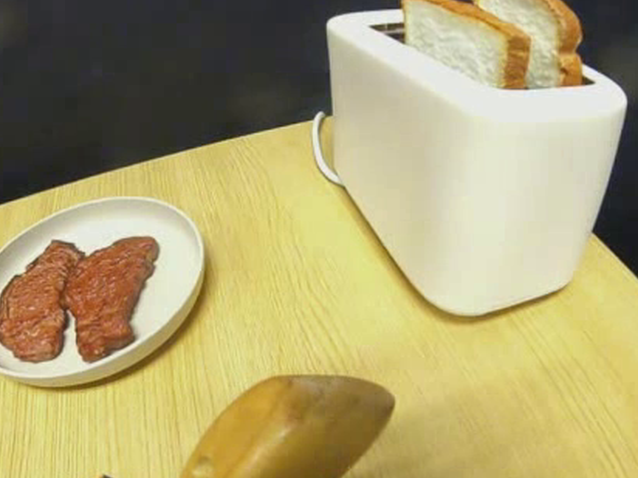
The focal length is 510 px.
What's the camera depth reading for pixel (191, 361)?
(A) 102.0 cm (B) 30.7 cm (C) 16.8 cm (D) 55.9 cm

B

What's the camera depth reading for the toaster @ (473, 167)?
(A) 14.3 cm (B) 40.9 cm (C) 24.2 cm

C

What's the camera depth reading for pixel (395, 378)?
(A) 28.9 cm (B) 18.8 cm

A

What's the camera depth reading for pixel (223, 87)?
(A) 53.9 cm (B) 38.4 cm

A

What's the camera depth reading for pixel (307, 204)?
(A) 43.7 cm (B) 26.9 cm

A

